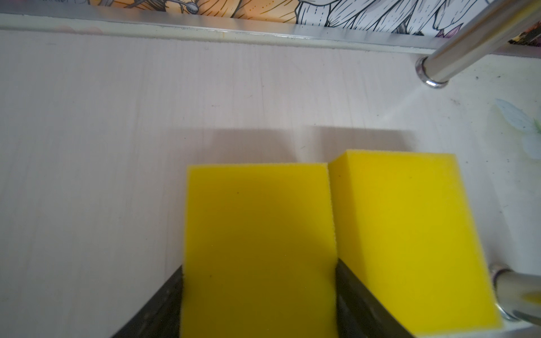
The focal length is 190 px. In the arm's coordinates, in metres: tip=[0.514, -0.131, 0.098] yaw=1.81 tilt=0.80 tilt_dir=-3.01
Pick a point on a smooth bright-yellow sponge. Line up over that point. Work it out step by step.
Smooth bright-yellow sponge: at (260, 244)
Spot straight below the gripper: (262, 272)
Offset right in the picture ≈ -0.003 m
Offset up in the picture ≈ 0.013 m
Picture right, in the arm's axes = (cos(yaw), sin(yaw)) = (cos(1.81), sin(1.81)) = (-0.237, 0.972)
Picture up, in the arm's axes = (-sin(yaw), cos(yaw)) = (-0.972, -0.237)
Move = offset right · picture right + offset up · picture up = -0.003 · (-0.237, 0.972) + 0.013 · (-0.972, -0.237) = (-0.012, -0.006) m
Goal = tip + move = (0.514, -0.131) + (-0.012, -0.006) = (0.502, -0.137) m
Length of the move = √((-0.012)² + (-0.006)²) = 0.013 m
Lined up already (within 0.02 m)? 0.013 < 0.02, so yes
